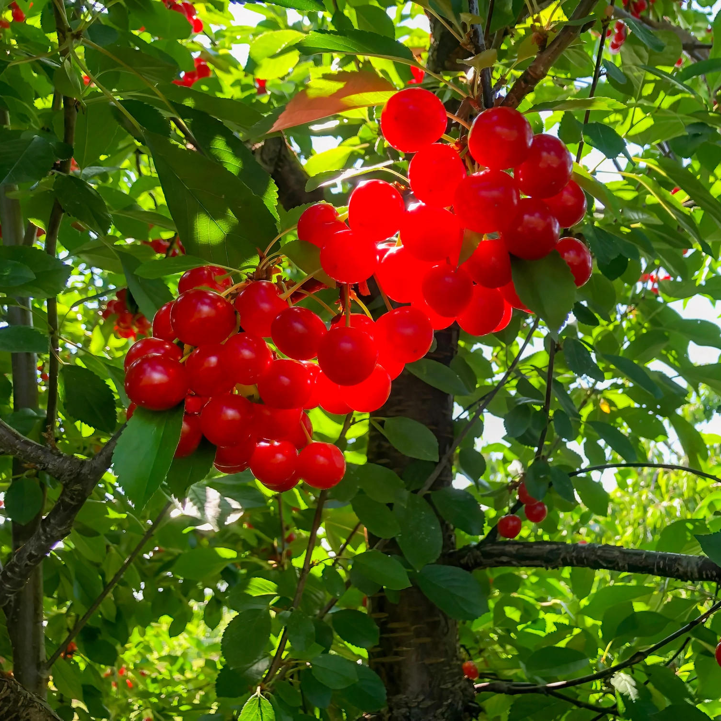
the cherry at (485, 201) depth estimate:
306 mm
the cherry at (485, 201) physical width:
21 mm
